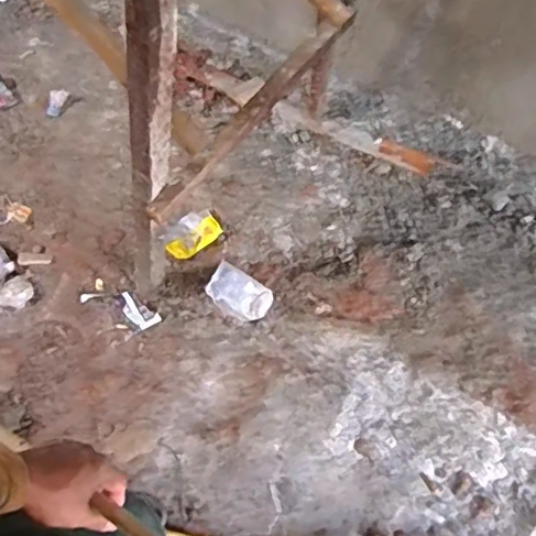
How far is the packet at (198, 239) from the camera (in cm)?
155.4
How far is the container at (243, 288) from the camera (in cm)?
146.1
